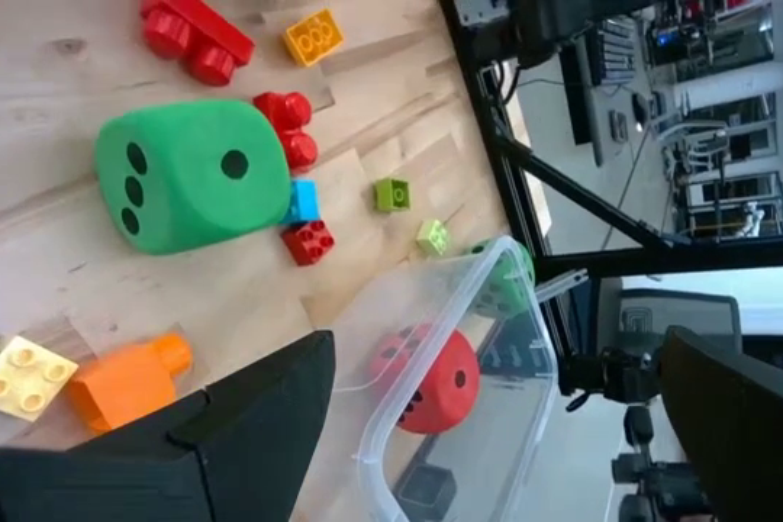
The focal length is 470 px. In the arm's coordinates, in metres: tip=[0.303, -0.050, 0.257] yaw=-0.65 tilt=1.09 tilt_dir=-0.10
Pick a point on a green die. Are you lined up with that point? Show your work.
Green die: at (189, 157)
Going straight down, the gripper lands at: (45, 338)
Gap right in the image ≈ 0.029 m
Gap up in the image ≈ 0.095 m
Image right, in the arm's axes = (cos(yaw), sin(yaw)) = (cos(-0.65), sin(-0.65)) = (0.796, -0.605)
Image up, in the arm's axes = (-sin(yaw), cos(yaw)) = (0.605, 0.796)
Move = gap right · image right + gap up · image up = 0.029 · (0.796, -0.605) + 0.095 · (0.605, 0.796) = (0.081, 0.058) m
Target = tip + move = (0.303, -0.050) + (0.081, 0.058) = (0.384, 0.008) m
Length of the move = √(0.081² + 0.058²) = 0.100 m
Lined up (within 0.02 m)? 0.100 ≥ 0.02, so no
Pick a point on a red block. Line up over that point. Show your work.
Red block: at (308, 238)
Going straight down, the gripper lands at: (45, 338)
Gap right in the image ≈ 0.159 m
Gap up in the image ≈ 0.078 m
Image right, in the arm's axes = (cos(yaw), sin(yaw)) = (cos(-0.65), sin(-0.65)) = (0.796, -0.605)
Image up, in the arm's axes = (-sin(yaw), cos(yaw)) = (0.605, 0.796)
Move = gap right · image right + gap up · image up = 0.159 · (0.796, -0.605) + 0.078 · (0.605, 0.796) = (0.174, -0.034) m
Target = tip + move = (0.303, -0.050) + (0.174, -0.034) = (0.477, -0.084) m
Length of the move = √(0.174² + (-0.034)²) = 0.177 m
Lined up before the move (within 0.02 m)? 0.177 ≥ 0.02, so no
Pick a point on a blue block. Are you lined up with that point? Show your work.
Blue block: at (305, 195)
Going straight down, the gripper lands at: (45, 338)
Gap right in the image ≈ 0.146 m
Gap up in the image ≈ 0.111 m
Image right, in the arm's axes = (cos(yaw), sin(yaw)) = (cos(-0.65), sin(-0.65)) = (0.796, -0.605)
Image up, in the arm's axes = (-sin(yaw), cos(yaw)) = (0.605, 0.796)
Move = gap right · image right + gap up · image up = 0.146 · (0.796, -0.605) + 0.111 · (0.605, 0.796) = (0.183, 0.000) m
Target = tip + move = (0.303, -0.050) + (0.183, 0.000) = (0.486, -0.050) m
Length of the move = √(0.183² + 0.000²) = 0.183 m
Lined up (within 0.02 m)? 0.183 ≥ 0.02, so no
